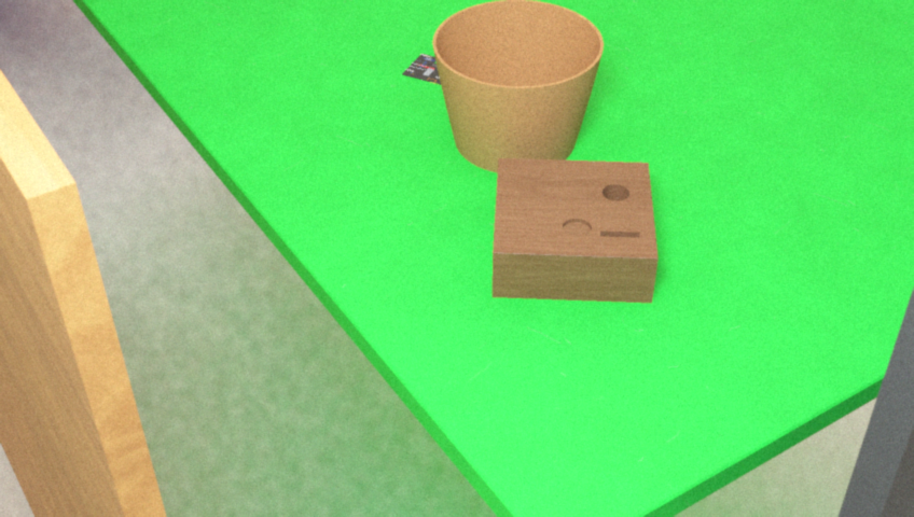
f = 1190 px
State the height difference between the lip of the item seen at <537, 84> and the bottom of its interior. 12.1 cm
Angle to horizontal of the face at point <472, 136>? 79 deg
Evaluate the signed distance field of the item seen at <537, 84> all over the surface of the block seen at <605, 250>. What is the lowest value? 3.6 cm
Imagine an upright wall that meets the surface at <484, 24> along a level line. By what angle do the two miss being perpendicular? 81 deg
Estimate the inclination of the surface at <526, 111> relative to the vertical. 9 deg
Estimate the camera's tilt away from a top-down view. 49 deg
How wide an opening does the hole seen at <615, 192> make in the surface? 2.7 cm
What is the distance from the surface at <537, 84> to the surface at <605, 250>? 33.1 cm
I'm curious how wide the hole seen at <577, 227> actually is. 2.8 cm
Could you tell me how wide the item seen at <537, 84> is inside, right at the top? 17.4 cm
